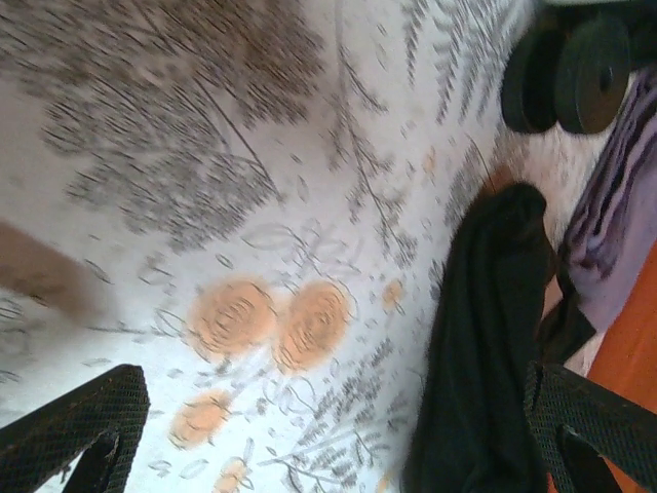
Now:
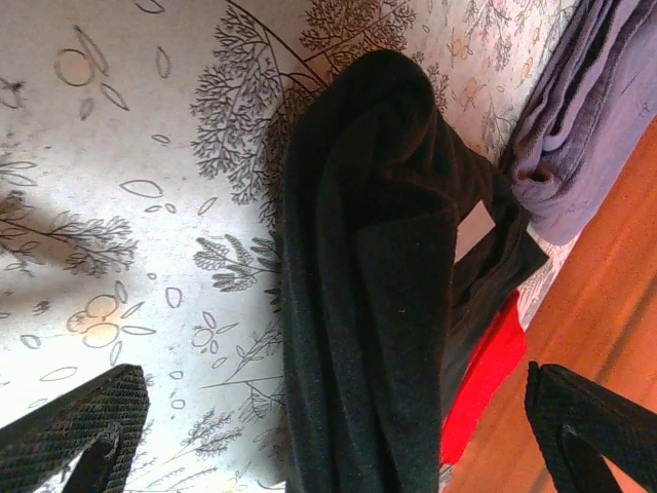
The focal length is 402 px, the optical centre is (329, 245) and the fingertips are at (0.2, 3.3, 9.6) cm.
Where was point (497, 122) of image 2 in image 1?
[557, 224]
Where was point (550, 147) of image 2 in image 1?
[592, 245]
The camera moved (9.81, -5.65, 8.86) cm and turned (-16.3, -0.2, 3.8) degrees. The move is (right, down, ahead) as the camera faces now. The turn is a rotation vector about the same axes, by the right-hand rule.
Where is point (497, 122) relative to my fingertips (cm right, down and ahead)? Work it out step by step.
In image 1: (557, 224)
Lens distortion: small
Corrected for the turn = (557, 224) rotated by (16.3, 0.2, -3.8) degrees = (568, 88)
Disparity in x = 568 - 497 = 71 px
Pixels from centre = 568 - 329 = 239 px
Depth = (focal length * move right - pixels from centre * move ahead) / disparity = (402 * 9.81 - 239 * 8.86) / 71 = (3943.62 - 2117.54) / 71 = 1826.08 / 71 = 25.7 cm
Right of the camera = (x - centre x) * depth / focal length = (497 - 329) * 25.7 / 402 = 10.7 cm
Down from the camera = (y - centre y) * depth / focal length = (122 - 245) * 25.7 / 402 = -7.9 cm
From the fingertips = (right, down, depth) - fingertips = (10.7, -7.9, 25.7) - (0.2, 3.3, 9.6) = (10.5, -11.2, 16.1) cm
Is that point where the fingertips would close? no
